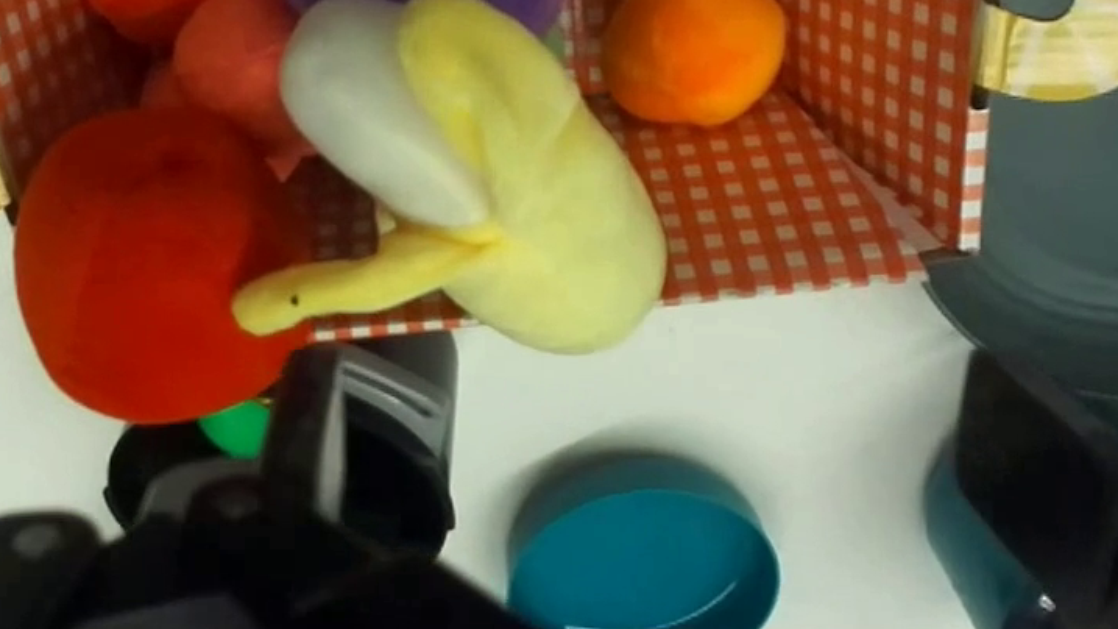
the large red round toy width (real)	7.2cm
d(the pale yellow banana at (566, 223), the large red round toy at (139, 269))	9.9cm
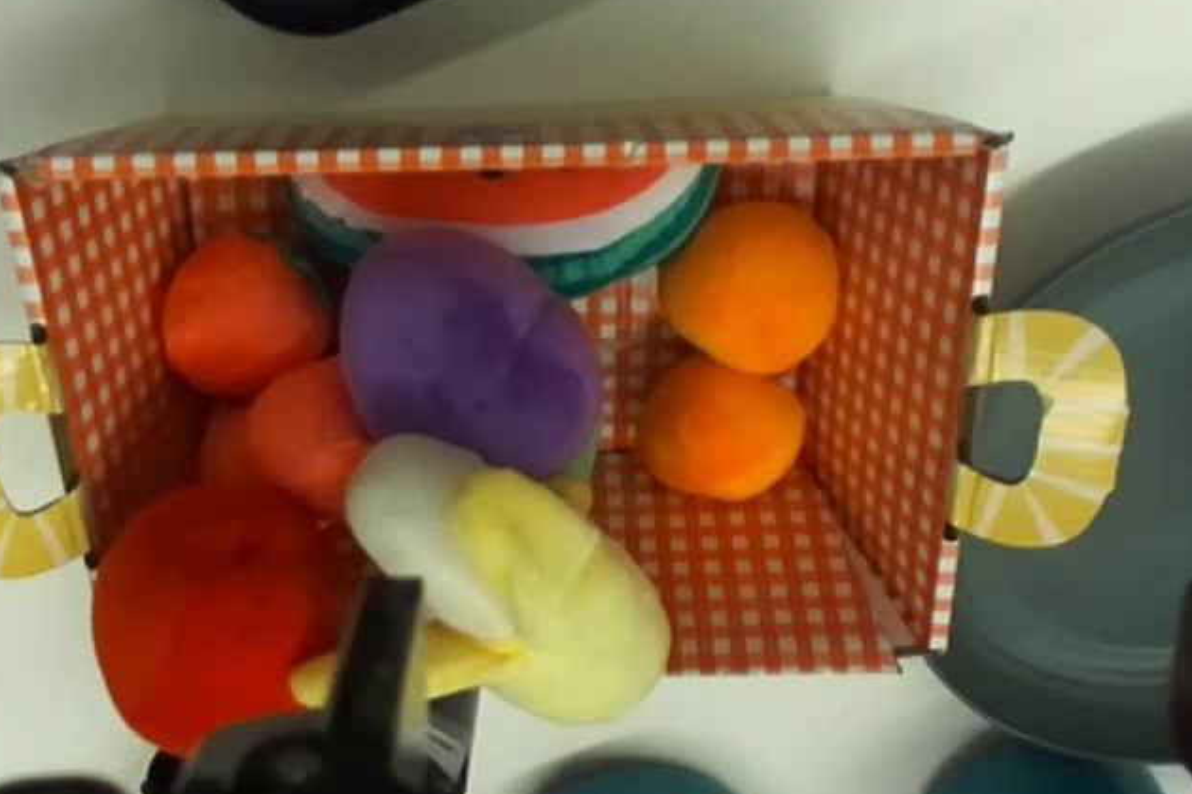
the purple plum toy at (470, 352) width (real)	7.5cm
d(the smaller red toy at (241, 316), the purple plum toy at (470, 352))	8.8cm
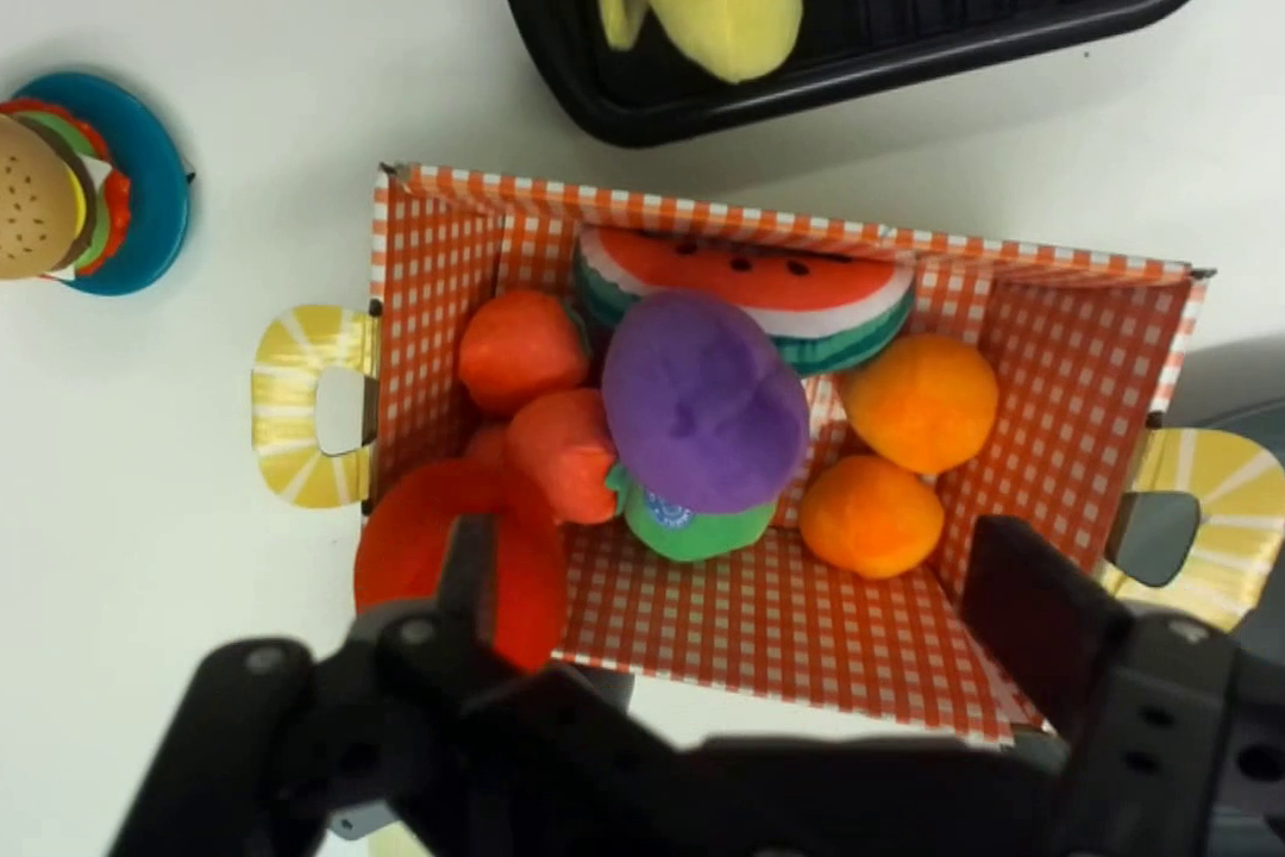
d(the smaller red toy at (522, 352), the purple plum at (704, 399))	8.7cm
